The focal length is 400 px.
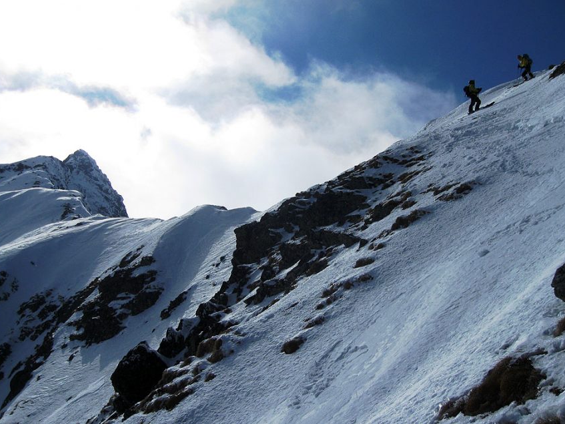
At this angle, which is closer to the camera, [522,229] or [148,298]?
[522,229]

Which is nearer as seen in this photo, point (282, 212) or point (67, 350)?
point (282, 212)

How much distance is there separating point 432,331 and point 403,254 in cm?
927

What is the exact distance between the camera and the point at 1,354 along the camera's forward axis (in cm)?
6462

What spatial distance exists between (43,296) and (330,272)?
212ft

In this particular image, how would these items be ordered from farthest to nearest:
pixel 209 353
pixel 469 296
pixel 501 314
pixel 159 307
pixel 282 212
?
pixel 159 307 > pixel 282 212 > pixel 209 353 > pixel 469 296 > pixel 501 314

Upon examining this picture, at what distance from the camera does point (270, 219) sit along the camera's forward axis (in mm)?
47225

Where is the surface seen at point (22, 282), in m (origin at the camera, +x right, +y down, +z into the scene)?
(-49.64, 13.51, 76.89)

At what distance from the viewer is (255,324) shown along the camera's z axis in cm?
2527

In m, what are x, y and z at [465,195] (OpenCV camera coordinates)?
(11.69, -1.06, 25.56)

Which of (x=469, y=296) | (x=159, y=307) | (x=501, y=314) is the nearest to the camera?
(x=501, y=314)

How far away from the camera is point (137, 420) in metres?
22.5

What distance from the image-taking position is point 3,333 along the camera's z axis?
2707 inches

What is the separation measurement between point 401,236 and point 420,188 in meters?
8.41

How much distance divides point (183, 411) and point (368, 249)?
14411mm

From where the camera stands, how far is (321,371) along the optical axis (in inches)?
674

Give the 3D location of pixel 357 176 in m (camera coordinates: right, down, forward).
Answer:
(7.92, -3.71, 42.22)

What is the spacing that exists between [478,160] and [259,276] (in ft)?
74.2

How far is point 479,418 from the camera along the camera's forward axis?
8295 millimetres

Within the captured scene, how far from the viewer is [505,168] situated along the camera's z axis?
26067 millimetres

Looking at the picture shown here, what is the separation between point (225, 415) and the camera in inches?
719

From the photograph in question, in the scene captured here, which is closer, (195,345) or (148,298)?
(195,345)

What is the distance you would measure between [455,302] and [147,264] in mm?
56722
